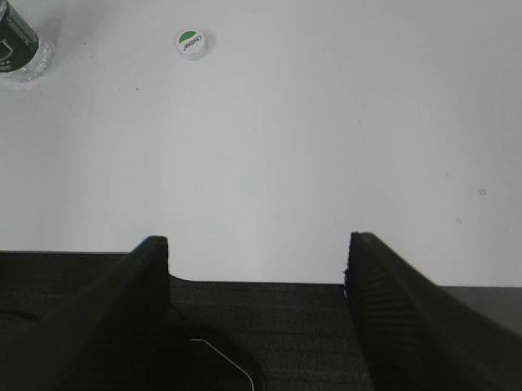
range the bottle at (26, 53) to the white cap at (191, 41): 16 cm
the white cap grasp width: 3 cm
